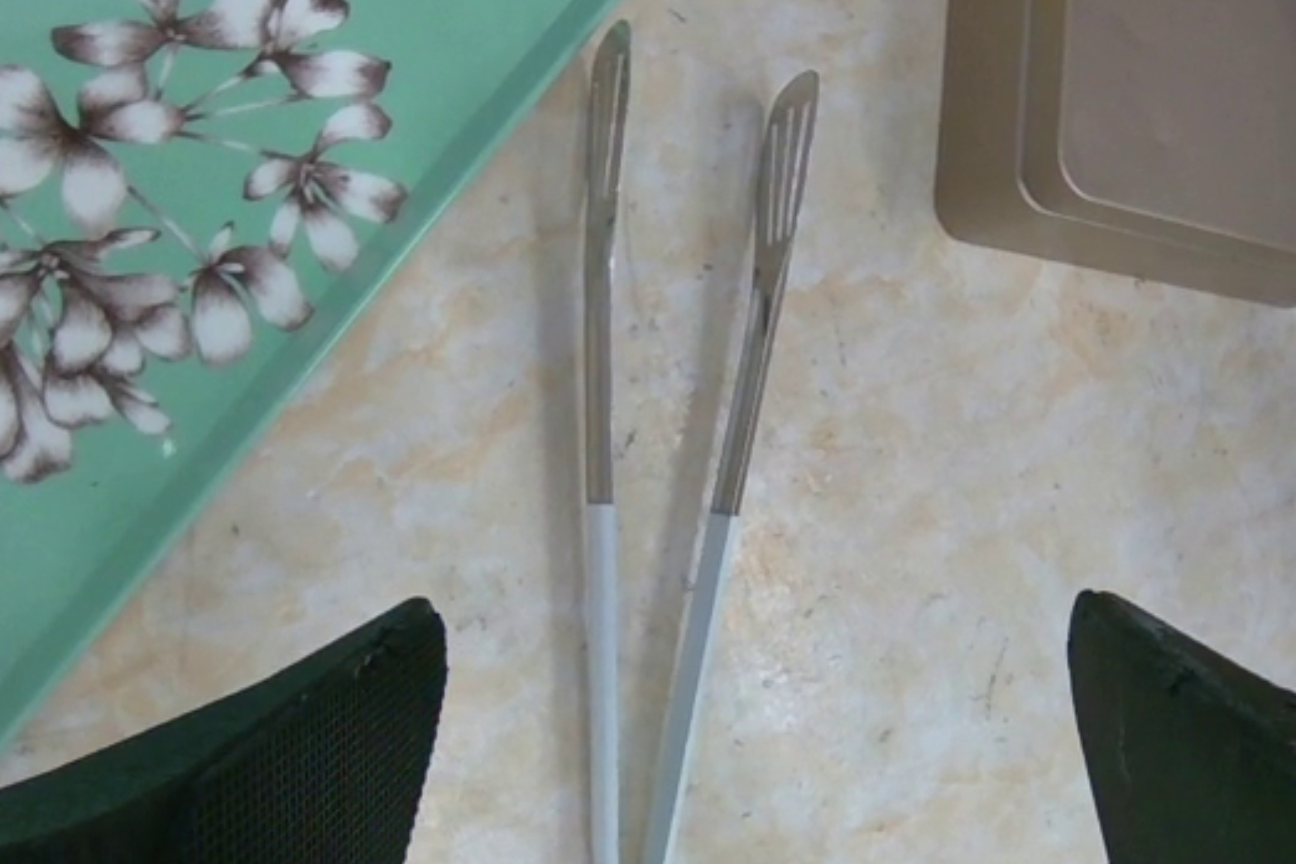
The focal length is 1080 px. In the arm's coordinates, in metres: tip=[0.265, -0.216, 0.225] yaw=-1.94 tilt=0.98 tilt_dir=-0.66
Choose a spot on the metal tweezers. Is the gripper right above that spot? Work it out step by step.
Metal tweezers: at (731, 468)
Where the gripper would land: (498, 573)
Offset right in the picture ≈ 0.073 m
Offset up in the picture ≈ 0.036 m
Picture right, in the arm's axes = (cos(yaw), sin(yaw)) = (cos(-1.94), sin(-1.94)) = (-0.361, -0.933)
Picture up, in the arm's axes = (-sin(yaw), cos(yaw)) = (0.933, -0.361)
Move = offset right * picture right + offset up * picture up = 0.073 * (-0.361, -0.933) + 0.036 * (0.933, -0.361) = (0.007, -0.081) m
New position = tip + move = (0.265, -0.216) + (0.007, -0.081) = (0.272, -0.297) m
Distance to move = sqrt(0.007^2 + (-0.081)^2) = 0.081 m
Lined up (within 0.02 m)? 0.081 >= 0.02, so no
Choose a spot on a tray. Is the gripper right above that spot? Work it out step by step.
Tray: at (63, 36)
Where the gripper would land: (498, 573)
Offset right in the picture ≈ -0.122 m
Offset up in the picture ≈ 0.146 m
Picture right, in the arm's axes = (cos(yaw), sin(yaw)) = (cos(-1.94), sin(-1.94)) = (-0.361, -0.933)
Picture up, in the arm's axes = (-sin(yaw), cos(yaw)) = (0.933, -0.361)
Move = offset right * picture right + offset up * picture up = -0.122 * (-0.361, -0.933) + 0.146 * (0.933, -0.361) = (0.180, 0.061) m
New position = tip + move = (0.265, -0.216) + (0.180, 0.061) = (0.445, -0.155) m
Distance to move = sqrt(0.180^2 + 0.061^2) = 0.190 m
Lined up (within 0.02 m)? 0.190 >= 0.02, so no
